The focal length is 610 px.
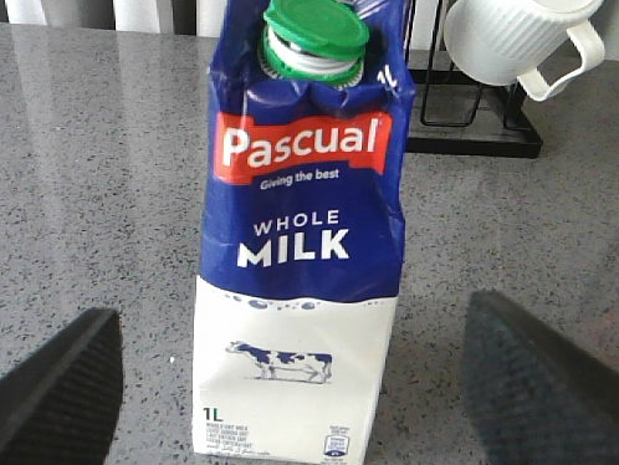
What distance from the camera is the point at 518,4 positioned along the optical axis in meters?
0.384

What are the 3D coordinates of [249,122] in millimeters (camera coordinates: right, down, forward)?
(-16, -30, 164)

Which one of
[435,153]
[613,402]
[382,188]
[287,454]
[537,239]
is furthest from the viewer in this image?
[435,153]

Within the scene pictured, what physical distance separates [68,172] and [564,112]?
433mm

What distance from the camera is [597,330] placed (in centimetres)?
35.0

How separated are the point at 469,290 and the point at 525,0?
7.36 inches

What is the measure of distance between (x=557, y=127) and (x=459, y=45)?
145 mm

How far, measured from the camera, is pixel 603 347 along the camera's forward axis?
13.41 inches

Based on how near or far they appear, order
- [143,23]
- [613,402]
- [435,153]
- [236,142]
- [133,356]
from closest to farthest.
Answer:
[613,402] < [236,142] < [133,356] < [435,153] < [143,23]

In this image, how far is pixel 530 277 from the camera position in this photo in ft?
1.243

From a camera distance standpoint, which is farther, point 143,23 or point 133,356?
point 143,23

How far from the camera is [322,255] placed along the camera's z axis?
195 mm

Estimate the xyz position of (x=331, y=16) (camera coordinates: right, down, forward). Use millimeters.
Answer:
(6, -62, 171)

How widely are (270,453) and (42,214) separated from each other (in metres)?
0.221

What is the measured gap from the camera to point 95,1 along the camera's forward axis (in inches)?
24.59

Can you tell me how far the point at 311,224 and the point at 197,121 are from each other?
0.329 meters

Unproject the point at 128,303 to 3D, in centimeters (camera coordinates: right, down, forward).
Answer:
(-9.9, 3.9, 33.8)

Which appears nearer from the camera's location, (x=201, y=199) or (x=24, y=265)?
(x=24, y=265)

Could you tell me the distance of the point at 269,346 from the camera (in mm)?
219

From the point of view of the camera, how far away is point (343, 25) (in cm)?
17.0

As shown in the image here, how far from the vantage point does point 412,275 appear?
37.2 centimetres

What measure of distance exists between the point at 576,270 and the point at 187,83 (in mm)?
353

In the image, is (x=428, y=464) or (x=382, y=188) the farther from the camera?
(x=428, y=464)
